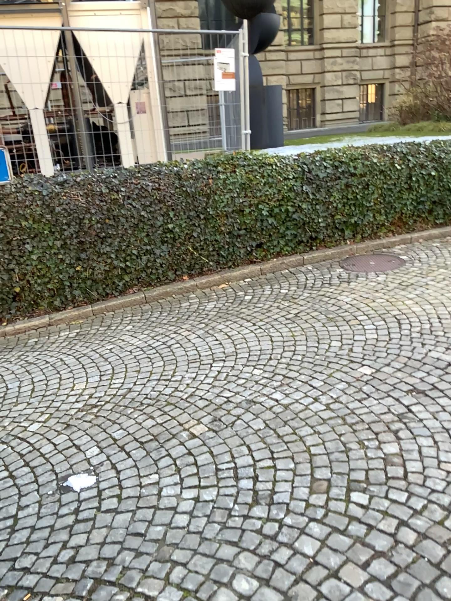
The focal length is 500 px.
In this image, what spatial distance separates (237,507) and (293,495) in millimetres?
281

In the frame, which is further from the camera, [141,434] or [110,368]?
[110,368]

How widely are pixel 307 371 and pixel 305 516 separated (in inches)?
61.4

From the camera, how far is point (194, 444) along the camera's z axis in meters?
3.00

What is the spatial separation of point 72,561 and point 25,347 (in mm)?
3113

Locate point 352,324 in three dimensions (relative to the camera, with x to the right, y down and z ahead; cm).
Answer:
(116, 27, 450)

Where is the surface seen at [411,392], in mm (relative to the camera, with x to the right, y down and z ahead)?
(1225, 645, 3256)

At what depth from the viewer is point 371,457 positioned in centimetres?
264

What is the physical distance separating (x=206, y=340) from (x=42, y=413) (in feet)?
5.05

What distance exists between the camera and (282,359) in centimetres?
399

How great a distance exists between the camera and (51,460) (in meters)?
3.04

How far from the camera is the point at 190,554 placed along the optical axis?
7.04 ft

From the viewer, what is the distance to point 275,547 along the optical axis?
212cm

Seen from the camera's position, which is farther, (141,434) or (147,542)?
(141,434)

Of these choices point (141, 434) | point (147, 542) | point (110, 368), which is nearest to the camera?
point (147, 542)

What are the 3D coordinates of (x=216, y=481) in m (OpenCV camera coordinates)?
(-0.04, 0.99, 2.61)

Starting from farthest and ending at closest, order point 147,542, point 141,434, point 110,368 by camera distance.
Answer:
point 110,368
point 141,434
point 147,542

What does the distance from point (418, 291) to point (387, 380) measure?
6.03 feet

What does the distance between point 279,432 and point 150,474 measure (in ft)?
2.63

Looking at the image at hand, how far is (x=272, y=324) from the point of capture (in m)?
4.69

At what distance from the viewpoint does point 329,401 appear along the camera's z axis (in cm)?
328

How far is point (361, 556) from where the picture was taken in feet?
6.63
